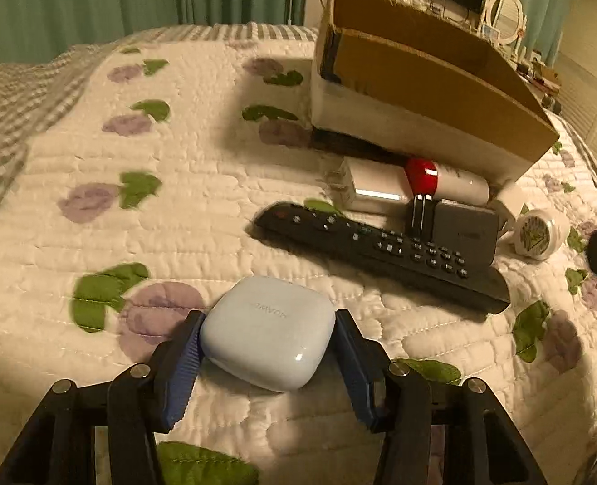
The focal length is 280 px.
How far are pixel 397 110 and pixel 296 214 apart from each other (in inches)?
4.11

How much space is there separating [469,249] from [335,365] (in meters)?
0.123

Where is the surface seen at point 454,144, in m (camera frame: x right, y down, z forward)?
(0.124, -0.076, 0.185)

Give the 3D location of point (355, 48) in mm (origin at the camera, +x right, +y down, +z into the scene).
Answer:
(37, -116, 136)

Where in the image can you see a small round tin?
(539, 234)

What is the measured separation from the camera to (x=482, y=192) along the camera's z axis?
0.195 m

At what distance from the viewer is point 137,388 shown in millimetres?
61

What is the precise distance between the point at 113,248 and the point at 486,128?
0.262 meters

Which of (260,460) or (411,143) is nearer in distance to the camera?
(260,460)

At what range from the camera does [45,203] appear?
12.6cm

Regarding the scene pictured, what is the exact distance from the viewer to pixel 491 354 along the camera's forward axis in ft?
0.380

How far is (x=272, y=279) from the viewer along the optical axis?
0.393ft

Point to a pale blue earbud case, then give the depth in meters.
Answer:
(267,336), 0.095 meters

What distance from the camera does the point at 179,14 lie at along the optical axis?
1.378 meters

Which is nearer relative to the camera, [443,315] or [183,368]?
[183,368]

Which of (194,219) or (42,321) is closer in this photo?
(42,321)

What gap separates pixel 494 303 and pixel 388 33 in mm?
311

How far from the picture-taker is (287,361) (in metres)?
0.089

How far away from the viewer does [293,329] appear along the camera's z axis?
0.098 meters
